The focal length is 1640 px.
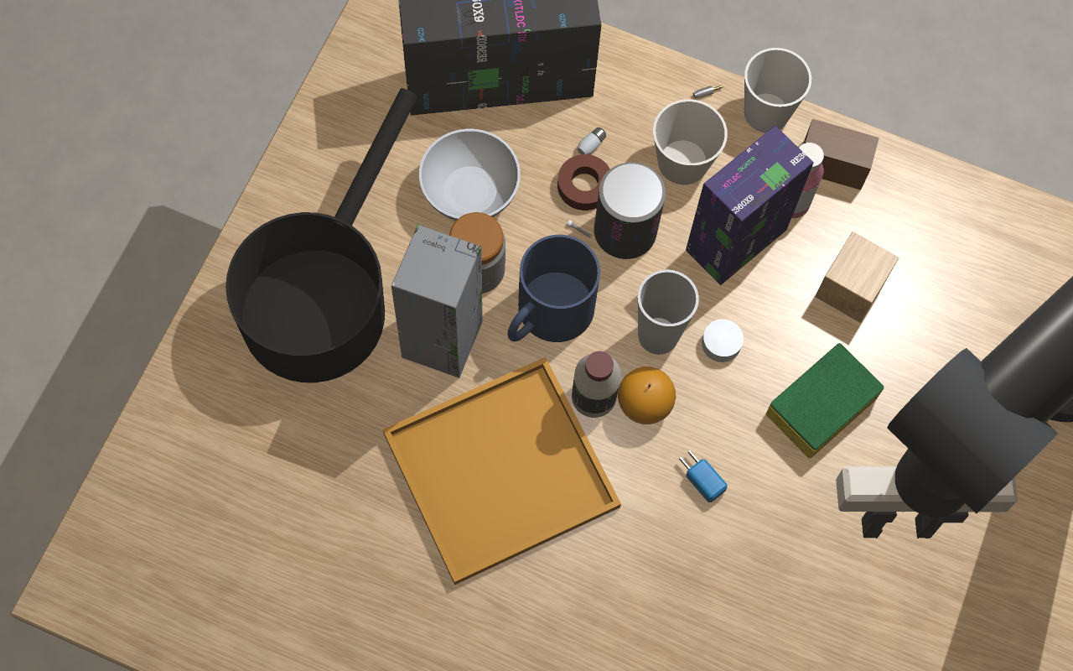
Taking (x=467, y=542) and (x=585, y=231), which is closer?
(x=467, y=542)

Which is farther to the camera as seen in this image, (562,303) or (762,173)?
(562,303)

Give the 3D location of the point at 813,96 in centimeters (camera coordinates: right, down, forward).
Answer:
(46.8, -40.3, 276.6)

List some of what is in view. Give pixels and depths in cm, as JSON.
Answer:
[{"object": "block", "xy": [856, 277], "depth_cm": 184.3}]

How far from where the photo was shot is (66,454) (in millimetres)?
2509

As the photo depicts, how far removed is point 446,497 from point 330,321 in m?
0.25

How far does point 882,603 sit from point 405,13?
32.85 inches

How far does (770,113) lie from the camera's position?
75.37 inches

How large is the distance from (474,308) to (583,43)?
337 millimetres

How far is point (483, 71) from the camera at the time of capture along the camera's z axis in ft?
6.22

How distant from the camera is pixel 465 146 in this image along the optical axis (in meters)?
1.93

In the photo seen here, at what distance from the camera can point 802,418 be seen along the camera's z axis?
71.10 inches

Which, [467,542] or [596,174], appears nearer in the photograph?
[467,542]

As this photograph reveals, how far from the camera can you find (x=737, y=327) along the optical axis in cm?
186.4

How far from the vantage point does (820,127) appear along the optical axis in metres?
1.92

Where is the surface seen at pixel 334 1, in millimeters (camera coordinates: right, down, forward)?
(-346, -573, 2809)

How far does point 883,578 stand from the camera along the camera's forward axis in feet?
5.85

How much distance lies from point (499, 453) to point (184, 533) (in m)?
0.35
